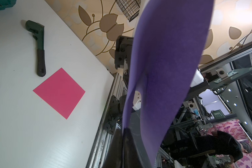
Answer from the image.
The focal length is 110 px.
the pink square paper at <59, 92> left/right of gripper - Left
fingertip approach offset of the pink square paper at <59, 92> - 28.4cm
